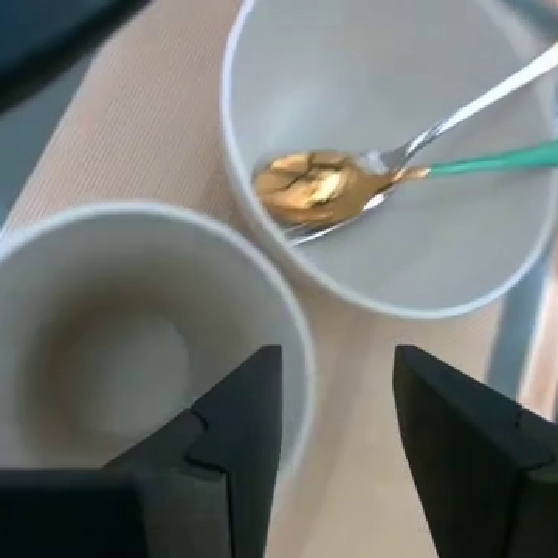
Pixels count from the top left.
Relative to my gripper, is the white bowl at column 349, row 70 on the left or the right? Going by the photo, right.
How far should the end effector advance along its axis to be level with the white bowl at column 349, row 70? [millimeters] Roughly 175 millimetres.
Going by the picture from the wrist, should the gripper shift up or shift down to point at the white bowl at column 349, row 70? Shift up.
